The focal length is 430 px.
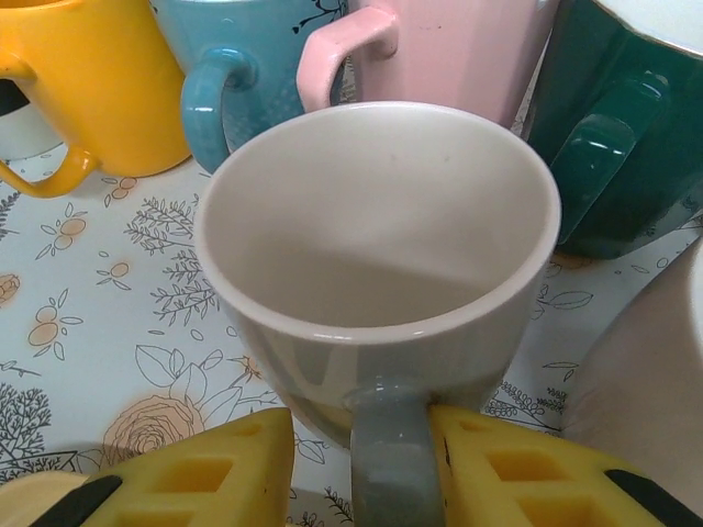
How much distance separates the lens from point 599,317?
7.51 inches

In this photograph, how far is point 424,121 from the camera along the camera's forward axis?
4.39 inches

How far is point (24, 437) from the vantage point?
0.170 meters

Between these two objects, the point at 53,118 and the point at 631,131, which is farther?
the point at 53,118

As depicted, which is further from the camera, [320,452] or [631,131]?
[320,452]

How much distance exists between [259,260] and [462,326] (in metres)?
0.057

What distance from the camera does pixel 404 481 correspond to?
2.69 inches

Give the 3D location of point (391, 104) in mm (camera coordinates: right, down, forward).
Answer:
(10, -41, 111)

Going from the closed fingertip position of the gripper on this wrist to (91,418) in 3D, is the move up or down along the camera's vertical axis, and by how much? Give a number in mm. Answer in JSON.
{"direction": "down", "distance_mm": 28}

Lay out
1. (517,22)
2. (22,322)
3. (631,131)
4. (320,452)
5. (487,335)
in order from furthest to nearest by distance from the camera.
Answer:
(22,322), (320,452), (517,22), (631,131), (487,335)

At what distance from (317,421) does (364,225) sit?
0.058 m

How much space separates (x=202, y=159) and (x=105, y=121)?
0.261ft

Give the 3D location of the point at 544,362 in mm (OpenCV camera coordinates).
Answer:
(80, 42, 181)

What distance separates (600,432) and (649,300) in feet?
0.146

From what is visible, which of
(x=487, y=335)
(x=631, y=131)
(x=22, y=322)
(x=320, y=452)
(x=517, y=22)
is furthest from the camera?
(x=22, y=322)

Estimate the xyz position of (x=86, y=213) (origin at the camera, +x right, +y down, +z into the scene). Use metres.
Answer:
(-0.145, -0.027, 0.230)

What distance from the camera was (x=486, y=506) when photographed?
0.056 m

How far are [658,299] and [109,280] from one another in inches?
8.62

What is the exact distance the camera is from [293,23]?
15.6 centimetres

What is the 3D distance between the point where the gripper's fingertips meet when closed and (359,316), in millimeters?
50

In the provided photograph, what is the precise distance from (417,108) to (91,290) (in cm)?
17.9

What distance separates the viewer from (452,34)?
143 mm

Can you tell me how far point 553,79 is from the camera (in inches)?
5.87

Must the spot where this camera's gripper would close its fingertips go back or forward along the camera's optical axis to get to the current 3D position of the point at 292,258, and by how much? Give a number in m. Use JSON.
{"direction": "forward", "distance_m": 0.027}

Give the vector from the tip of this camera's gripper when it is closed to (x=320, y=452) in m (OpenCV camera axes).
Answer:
(-0.014, 0.037, 0.071)

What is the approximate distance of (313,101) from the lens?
14.7 cm

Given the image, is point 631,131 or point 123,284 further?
point 123,284
